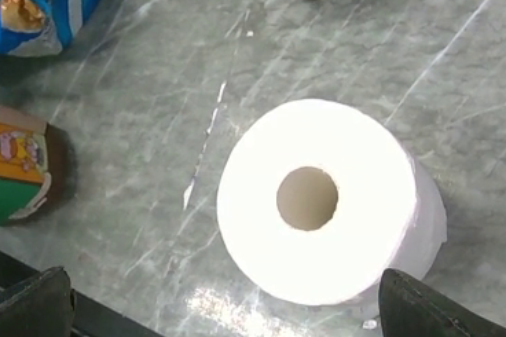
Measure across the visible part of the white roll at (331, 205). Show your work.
Actual size ~ 10.3 cm
Endpoints: (255, 282), (396, 141)
Size in the image = sqrt((396 - 255)**2 + (282 - 141)**2) = 199 px
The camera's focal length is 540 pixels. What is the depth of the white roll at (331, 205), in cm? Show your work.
Distance from the camera = focal length * actual size / size in the image = 540 * 10.3 / 199 = 27.9 cm
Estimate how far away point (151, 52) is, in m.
0.485
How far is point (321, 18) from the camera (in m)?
0.409
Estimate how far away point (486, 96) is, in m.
0.344
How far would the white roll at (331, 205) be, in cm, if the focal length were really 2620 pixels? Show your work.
Distance from the camera = focal length * actual size / size in the image = 2620 * 10.3 / 199 = 135.6 cm
